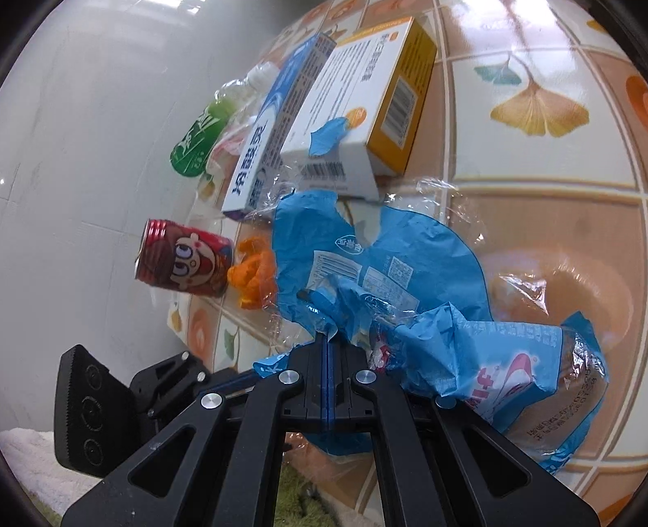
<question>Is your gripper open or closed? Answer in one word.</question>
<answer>Closed</answer>
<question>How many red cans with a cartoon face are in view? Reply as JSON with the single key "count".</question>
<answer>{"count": 1}</answer>
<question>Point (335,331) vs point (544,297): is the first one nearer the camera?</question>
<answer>No.</answer>
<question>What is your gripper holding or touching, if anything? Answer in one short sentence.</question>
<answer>It is holding a crumpled blue plastic wrapper.</answer>
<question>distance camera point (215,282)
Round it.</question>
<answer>21 cm.</answer>
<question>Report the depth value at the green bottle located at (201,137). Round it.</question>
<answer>29 cm.</answer>
